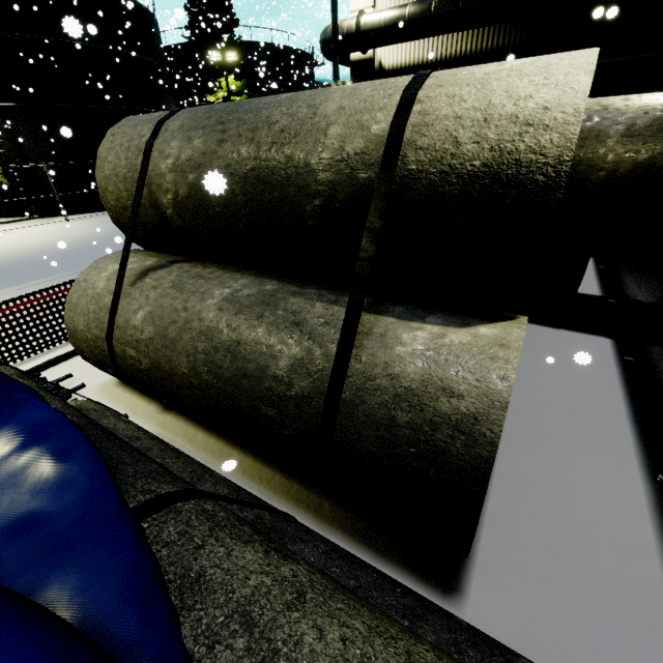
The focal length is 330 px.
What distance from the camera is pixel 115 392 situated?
5.15m

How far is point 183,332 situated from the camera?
11.3 feet

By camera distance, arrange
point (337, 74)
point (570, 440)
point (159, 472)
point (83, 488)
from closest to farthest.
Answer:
point (83, 488) → point (159, 472) → point (570, 440) → point (337, 74)

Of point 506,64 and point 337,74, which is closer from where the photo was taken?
point 506,64

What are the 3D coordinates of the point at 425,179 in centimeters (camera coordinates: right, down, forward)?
(69, -111, 242)

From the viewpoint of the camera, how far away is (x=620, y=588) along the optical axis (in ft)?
8.66

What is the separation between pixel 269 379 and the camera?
9.42 feet

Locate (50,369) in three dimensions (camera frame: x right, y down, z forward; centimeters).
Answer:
(-492, 66, 580)

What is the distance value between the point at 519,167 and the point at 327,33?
14.1m

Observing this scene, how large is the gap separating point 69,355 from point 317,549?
615cm

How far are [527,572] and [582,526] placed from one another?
0.79 m

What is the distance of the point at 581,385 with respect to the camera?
4.81m

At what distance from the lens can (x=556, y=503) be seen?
10.8ft

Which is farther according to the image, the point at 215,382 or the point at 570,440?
the point at 570,440

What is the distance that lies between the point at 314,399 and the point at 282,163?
213 centimetres

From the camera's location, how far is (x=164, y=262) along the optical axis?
4367 mm

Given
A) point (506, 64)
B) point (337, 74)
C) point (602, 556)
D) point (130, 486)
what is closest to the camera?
point (130, 486)

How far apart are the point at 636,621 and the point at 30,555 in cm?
382

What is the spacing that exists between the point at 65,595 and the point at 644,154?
7.32m

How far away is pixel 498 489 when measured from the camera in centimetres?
344

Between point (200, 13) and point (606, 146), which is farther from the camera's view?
point (200, 13)

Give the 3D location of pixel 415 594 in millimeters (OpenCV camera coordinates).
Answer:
(524, 1629, 2057)

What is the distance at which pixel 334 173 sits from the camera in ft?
9.09
